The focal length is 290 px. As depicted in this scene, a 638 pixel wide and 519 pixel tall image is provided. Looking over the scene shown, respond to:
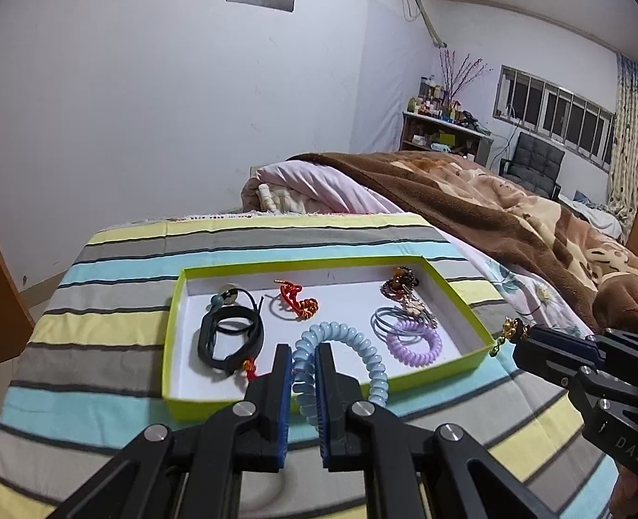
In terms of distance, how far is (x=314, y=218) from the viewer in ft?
1.52

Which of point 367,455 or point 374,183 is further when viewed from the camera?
point 374,183

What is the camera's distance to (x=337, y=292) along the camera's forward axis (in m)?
0.31

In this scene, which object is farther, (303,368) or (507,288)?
(507,288)

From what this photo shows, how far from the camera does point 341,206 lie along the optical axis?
640 millimetres

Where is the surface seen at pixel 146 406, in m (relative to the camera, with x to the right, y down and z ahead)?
(-0.129, 0.109, 0.167)

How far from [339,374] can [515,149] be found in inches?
106.48

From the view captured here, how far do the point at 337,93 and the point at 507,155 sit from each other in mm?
1585

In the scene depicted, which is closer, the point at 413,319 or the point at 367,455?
the point at 367,455

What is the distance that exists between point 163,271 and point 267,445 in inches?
11.70

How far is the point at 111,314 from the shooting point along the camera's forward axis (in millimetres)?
235

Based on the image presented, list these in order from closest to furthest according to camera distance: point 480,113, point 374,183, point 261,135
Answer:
point 374,183 < point 261,135 < point 480,113

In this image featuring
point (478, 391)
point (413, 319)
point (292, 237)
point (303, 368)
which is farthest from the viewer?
point (292, 237)

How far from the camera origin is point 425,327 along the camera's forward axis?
0.27 meters

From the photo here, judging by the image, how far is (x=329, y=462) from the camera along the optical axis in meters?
0.06

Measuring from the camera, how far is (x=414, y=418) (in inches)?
7.60

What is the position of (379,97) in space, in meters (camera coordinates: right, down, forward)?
(0.458, -1.196, 1.868)

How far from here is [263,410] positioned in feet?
0.25

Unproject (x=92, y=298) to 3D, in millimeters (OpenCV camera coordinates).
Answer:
(-252, 40, 247)

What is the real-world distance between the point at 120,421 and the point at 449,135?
266.8 cm

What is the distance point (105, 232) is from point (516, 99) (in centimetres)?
288.0

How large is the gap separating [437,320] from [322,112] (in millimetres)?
1594

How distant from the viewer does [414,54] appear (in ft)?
6.25
